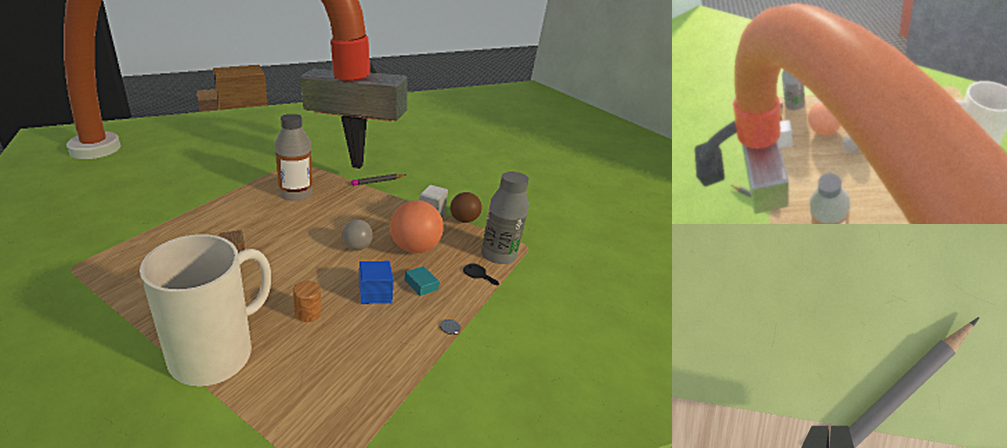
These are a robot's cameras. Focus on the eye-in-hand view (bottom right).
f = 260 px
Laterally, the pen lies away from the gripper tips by 1.4 in right.
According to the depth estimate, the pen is 4.7 in from the camera.
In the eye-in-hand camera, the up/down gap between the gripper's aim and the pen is 0.6 in up.
